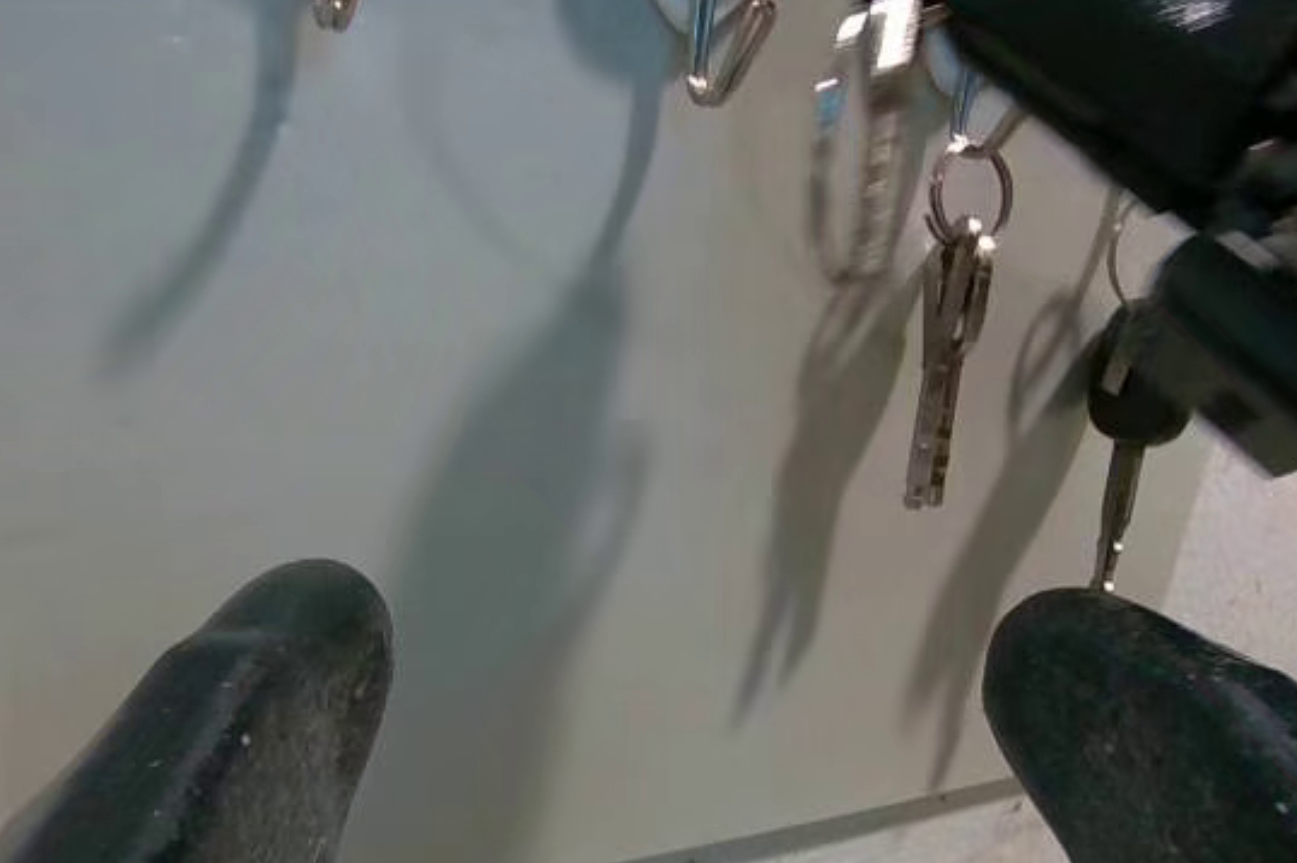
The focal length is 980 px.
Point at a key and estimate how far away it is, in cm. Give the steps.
Location: (958, 271)
Endpoints: (927, 505), (965, 220)
Apparent size = sqrt((965 - 927)^2 + (505 - 220)^2) = 288 px
Physical size ≈ 6.1 cm
Distance = focal length * physical size / apparent size = 980 * 6.1 / 288 = 20.8 cm
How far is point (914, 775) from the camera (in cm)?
27.8
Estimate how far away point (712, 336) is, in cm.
20.0
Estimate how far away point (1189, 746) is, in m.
0.07
